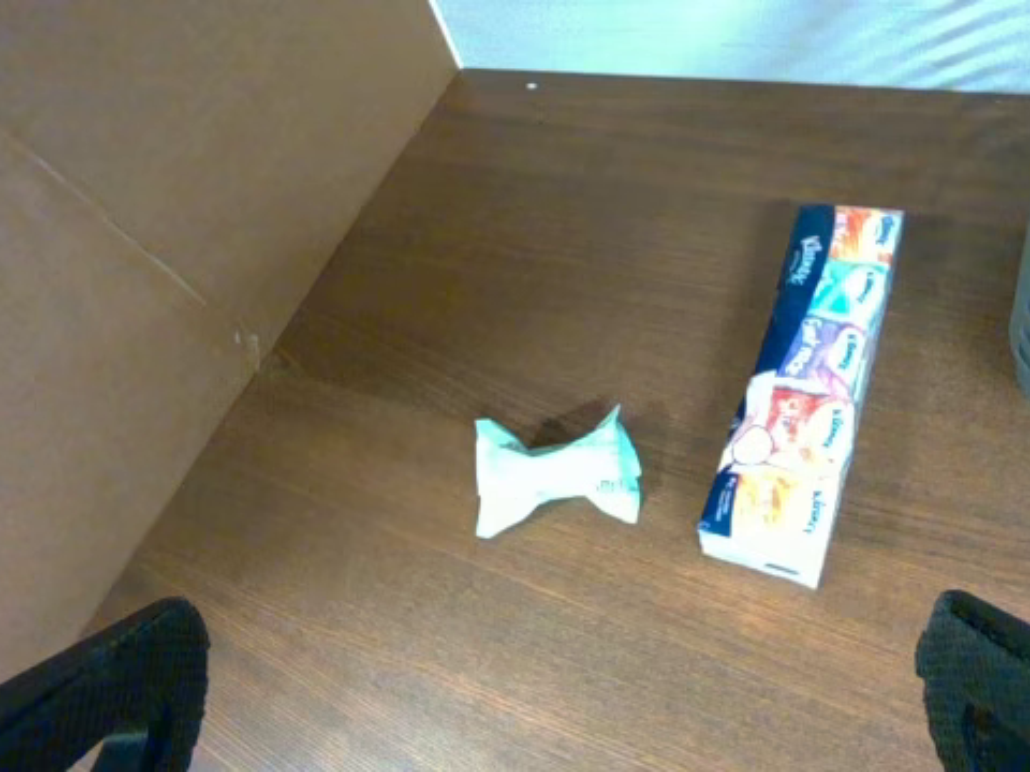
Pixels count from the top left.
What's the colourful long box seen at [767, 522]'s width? 6.7 centimeters.
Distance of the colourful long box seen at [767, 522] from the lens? 40.6 centimeters.
